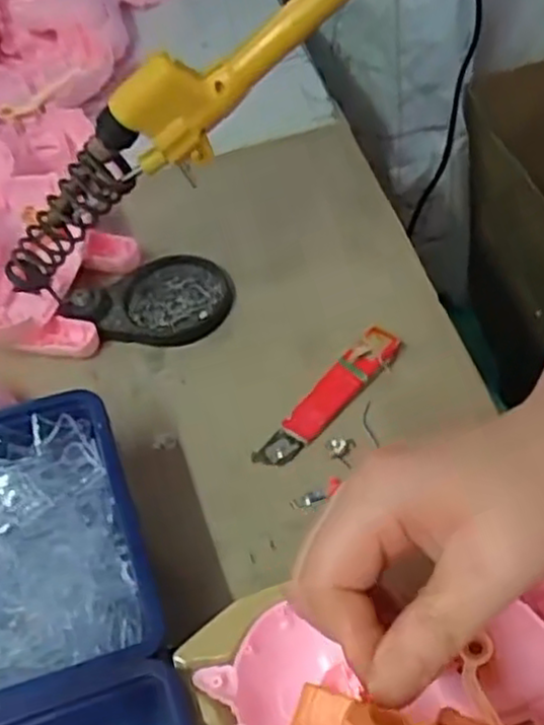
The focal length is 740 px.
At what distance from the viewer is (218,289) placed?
46.9cm

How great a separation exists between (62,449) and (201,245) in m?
0.186

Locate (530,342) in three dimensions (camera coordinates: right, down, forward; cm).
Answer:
(30.7, -2.2, 86.1)

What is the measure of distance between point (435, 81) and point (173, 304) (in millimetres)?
516

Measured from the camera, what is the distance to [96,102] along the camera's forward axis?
0.610m

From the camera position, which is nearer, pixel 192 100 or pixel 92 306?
pixel 192 100

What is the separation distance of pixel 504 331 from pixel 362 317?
46.3 cm

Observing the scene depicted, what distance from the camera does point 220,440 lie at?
401 mm

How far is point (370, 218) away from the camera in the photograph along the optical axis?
48.8 centimetres

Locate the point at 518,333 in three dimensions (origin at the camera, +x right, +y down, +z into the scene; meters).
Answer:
(0.290, -0.032, 0.855)

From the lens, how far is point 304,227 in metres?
0.493

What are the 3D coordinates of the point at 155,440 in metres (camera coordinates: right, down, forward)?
(-0.063, 0.045, 0.412)

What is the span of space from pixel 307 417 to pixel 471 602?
8.26 inches

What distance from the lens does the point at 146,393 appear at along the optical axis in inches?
17.21

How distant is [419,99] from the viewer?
840 millimetres

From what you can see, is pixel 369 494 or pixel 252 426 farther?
pixel 252 426

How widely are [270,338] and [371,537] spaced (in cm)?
25.1

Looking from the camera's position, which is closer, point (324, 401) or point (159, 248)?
point (324, 401)

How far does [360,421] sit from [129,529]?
0.137 m

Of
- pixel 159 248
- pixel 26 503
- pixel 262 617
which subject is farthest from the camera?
pixel 159 248

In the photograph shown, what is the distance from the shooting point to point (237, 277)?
47.6cm

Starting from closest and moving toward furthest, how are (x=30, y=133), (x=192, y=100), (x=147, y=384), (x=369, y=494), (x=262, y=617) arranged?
(x=369, y=494) < (x=262, y=617) < (x=192, y=100) < (x=147, y=384) < (x=30, y=133)

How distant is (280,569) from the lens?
1.137 ft
